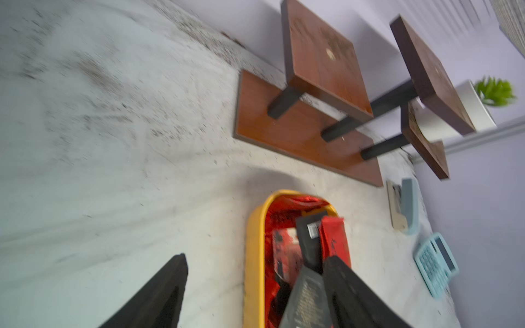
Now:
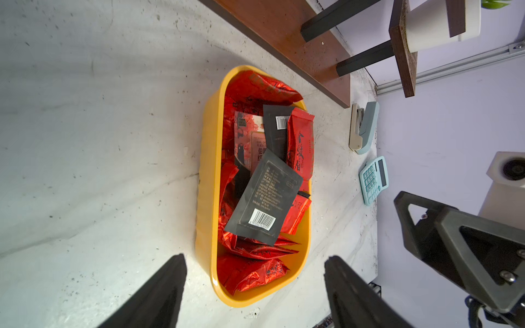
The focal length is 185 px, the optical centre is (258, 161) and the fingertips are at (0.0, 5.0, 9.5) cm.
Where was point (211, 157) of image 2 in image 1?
[255, 275]
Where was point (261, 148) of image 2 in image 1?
[297, 259]
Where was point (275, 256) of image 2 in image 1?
out of view
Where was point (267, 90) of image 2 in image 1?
[297, 205]
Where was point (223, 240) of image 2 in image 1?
out of view
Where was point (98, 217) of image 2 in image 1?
out of view
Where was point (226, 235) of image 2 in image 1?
out of view
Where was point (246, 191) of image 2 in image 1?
[288, 309]
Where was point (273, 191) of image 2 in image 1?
[313, 307]
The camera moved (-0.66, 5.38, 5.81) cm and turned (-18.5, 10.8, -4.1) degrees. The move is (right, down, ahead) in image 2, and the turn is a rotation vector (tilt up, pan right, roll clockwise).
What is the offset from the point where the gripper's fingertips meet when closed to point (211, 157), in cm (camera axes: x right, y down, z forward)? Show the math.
In image 1: (255, 275)
Lens distortion: small, but non-square pixels can throw off triangulation
Estimated depth ≈ 18.7 cm
Right of the camera = (x − centre x) × depth ÷ focal length = (211 − 258) × 18.7 ÷ 185 = -4.8 cm
Down from the camera = (y − centre y) × depth ÷ focal length = (157 − 161) × 18.7 ÷ 185 = -0.4 cm
From the fingertips = (right, down, depth) − fingertips = (-4.8, -0.4, 18.7) − (0.0, 5.0, 9.5) = (-4.8, -5.4, 9.2) cm
Between the fingers? no
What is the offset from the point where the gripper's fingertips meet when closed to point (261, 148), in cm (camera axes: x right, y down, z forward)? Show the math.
In image 1: (297, 259)
Lens distortion: small, but non-square pixels can throw off triangulation
Estimated depth ≈ 22.3 cm
Right of the camera = (x − centre x) × depth ÷ focal length = (261 − 258) × 22.3 ÷ 185 = 0.4 cm
Down from the camera = (y − centre y) × depth ÷ focal length = (148 − 161) × 22.3 ÷ 185 = -1.6 cm
From the fingertips = (right, down, depth) − fingertips = (0.4, -1.6, 22.3) − (0.0, 5.0, 9.5) = (0.4, -6.6, 12.8) cm
Between the fingers? no
